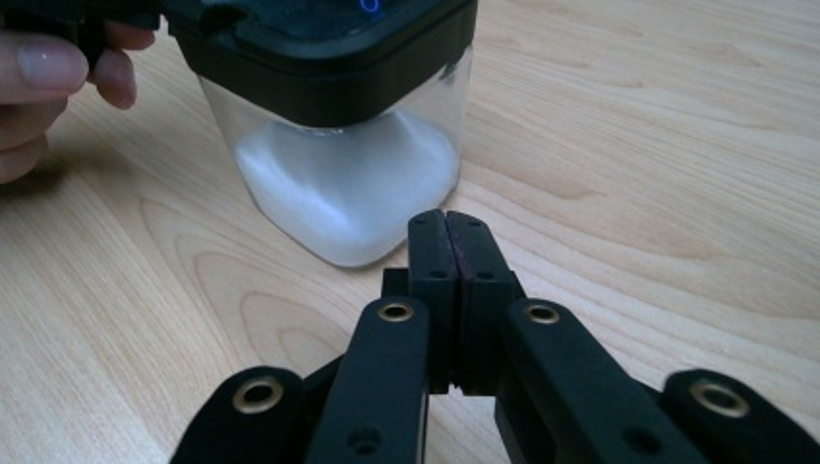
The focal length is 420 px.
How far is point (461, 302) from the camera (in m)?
0.080
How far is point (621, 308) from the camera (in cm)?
14.5
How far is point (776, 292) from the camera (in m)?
0.148
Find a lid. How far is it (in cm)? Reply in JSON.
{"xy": [323, 58], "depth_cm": 9.6}
